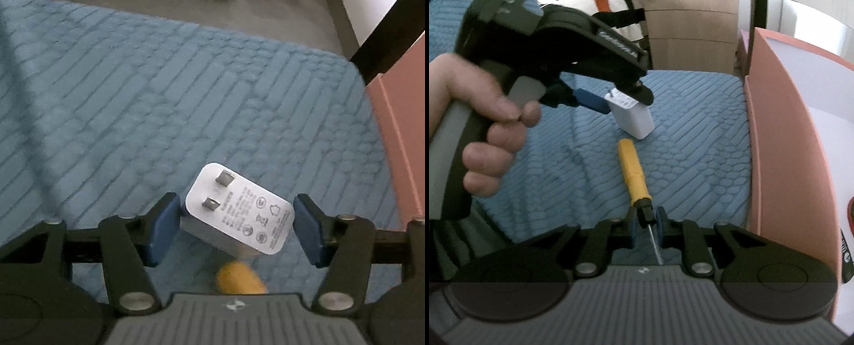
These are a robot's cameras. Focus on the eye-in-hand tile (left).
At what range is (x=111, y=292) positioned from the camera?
0.069 metres

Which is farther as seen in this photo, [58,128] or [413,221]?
[58,128]

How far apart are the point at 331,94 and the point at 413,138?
8.4 cm

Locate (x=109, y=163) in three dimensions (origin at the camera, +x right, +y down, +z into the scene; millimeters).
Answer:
(-65, -4, 208)

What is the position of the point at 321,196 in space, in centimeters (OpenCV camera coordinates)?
(8.0, 1.9, 24.1)

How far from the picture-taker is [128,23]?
0.825 ft

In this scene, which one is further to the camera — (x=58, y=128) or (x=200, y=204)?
(x=58, y=128)

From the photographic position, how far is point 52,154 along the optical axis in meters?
0.193

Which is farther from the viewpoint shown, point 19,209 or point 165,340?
point 19,209

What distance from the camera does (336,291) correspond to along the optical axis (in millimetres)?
67

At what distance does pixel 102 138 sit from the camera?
0.213 metres

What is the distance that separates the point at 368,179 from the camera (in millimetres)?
257

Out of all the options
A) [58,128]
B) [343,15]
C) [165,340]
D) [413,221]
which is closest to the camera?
[165,340]

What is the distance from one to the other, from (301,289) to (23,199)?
0.184 metres

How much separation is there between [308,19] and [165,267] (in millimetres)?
986

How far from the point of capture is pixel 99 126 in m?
0.215

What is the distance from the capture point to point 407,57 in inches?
9.91

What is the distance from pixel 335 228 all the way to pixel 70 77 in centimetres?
20.2

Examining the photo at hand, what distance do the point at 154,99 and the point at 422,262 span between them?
7.98 inches

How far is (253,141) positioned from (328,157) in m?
0.064

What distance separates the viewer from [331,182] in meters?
0.248

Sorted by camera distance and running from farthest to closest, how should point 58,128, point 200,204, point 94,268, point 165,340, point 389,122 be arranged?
1. point 389,122
2. point 58,128
3. point 94,268
4. point 200,204
5. point 165,340

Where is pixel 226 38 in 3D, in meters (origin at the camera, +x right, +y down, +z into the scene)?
(0.011, -0.113, 0.273)
